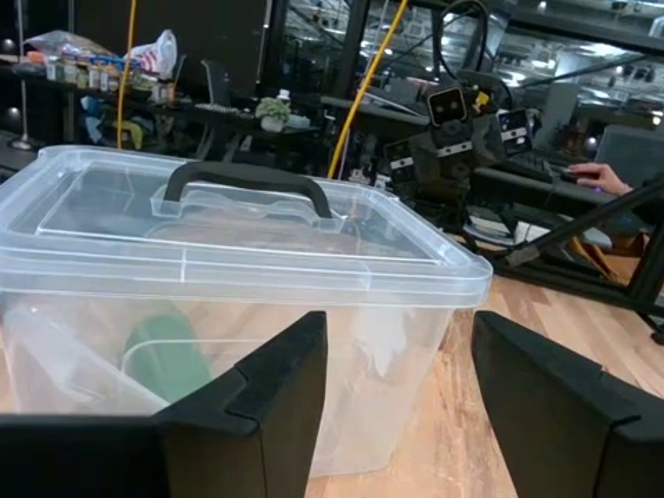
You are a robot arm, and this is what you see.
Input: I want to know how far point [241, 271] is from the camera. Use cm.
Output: The camera is 20.2 cm from point [241, 271].
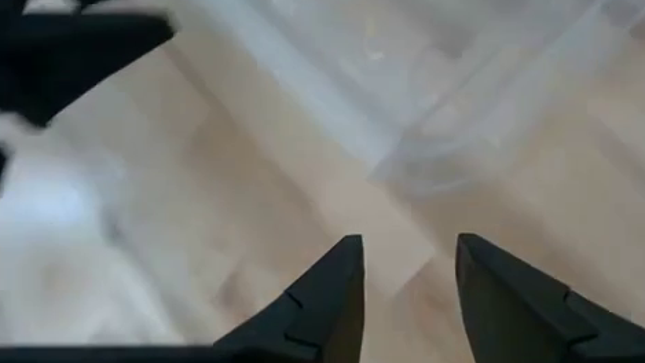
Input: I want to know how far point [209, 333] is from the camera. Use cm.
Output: The camera is 28.7 cm from point [209, 333].
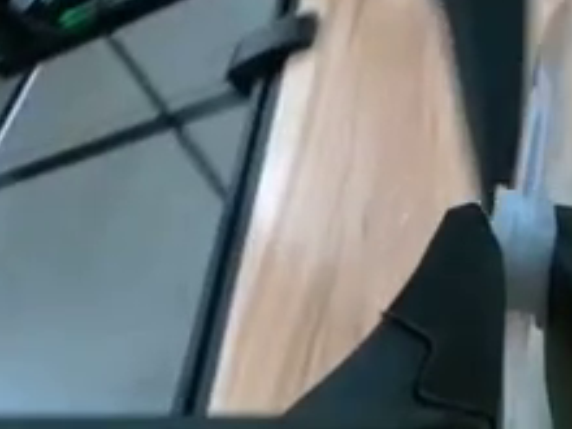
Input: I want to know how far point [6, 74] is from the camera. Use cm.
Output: The camera is 65.8 cm from point [6, 74].
